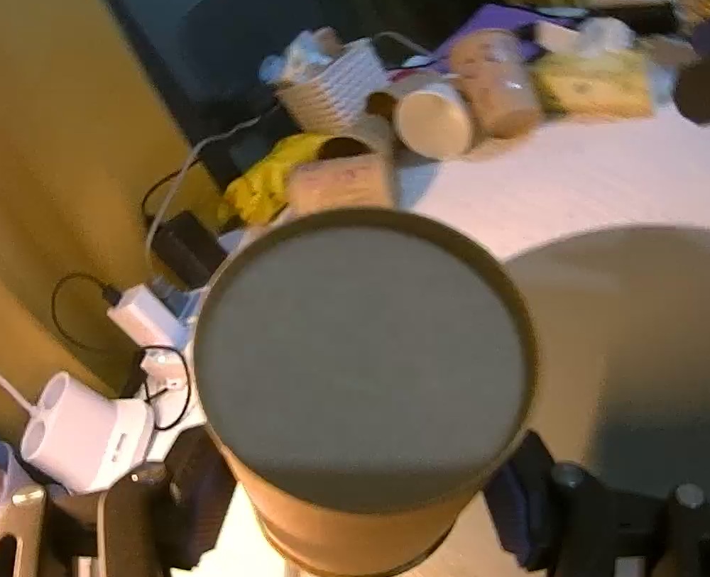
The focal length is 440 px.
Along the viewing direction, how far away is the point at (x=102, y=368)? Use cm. The camera is 36 cm from the point at (x=102, y=368).
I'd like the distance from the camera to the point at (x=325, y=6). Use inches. Somewhere near 31 in.
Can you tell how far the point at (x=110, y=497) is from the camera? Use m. It's roughly 0.07 m from the lens.
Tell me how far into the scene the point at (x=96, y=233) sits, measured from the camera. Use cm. 35 cm from the camera.
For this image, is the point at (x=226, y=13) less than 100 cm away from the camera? yep
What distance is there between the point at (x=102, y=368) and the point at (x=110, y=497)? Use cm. I get 36 cm.
